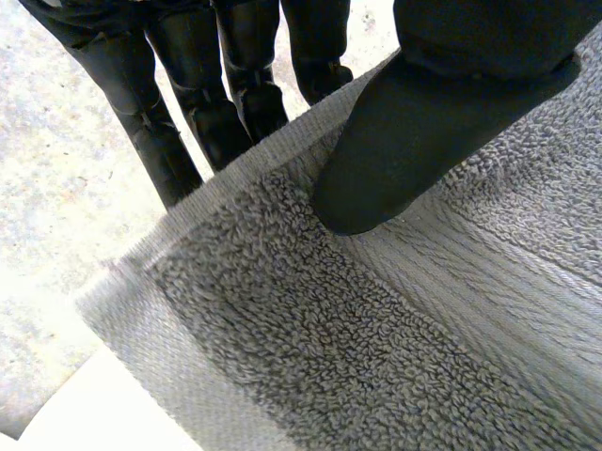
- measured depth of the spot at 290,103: 22.2 inches
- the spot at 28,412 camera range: 18.4 inches
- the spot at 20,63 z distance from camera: 16.4 inches
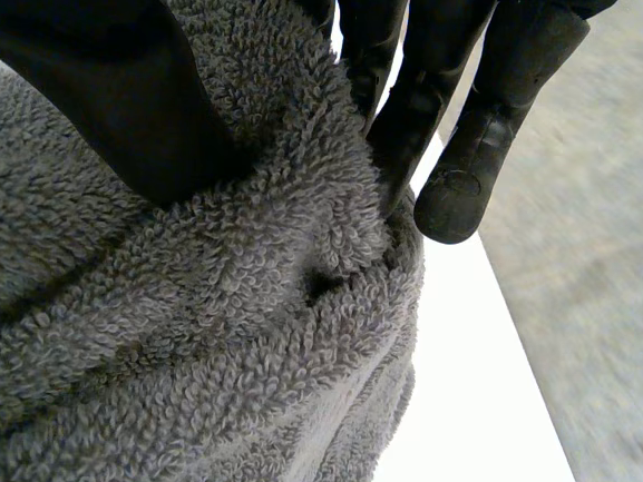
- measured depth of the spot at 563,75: 22.7 inches
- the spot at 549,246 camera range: 22.0 inches
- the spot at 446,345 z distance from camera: 16.7 inches
